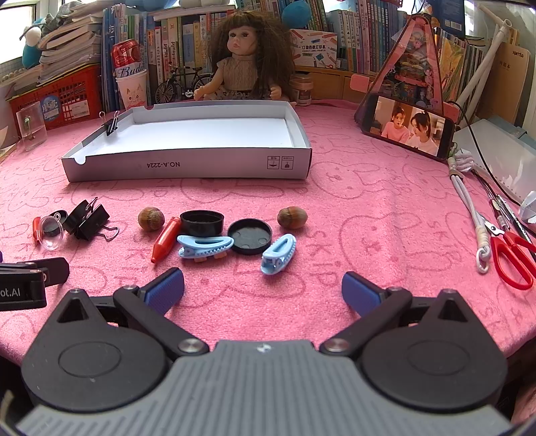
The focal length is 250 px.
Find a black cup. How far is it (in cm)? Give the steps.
Pixel: (201, 222)
Edge pixels: (181, 223), (223, 223)
Apparent size = 223 - 181 = 42 px
Actual size ≈ 3.1 cm
Distance = focal length × actual size / apparent size = 250 × 3.1 / 42 = 18.5 cm
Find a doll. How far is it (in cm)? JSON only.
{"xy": [244, 56], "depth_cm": 44.0}
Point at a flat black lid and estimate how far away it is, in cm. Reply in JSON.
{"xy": [249, 235], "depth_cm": 19.1}
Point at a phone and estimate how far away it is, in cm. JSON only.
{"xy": [406, 129], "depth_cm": 36.1}
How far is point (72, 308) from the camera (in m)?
0.065
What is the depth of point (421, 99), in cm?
36.2
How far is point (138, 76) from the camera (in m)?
0.450
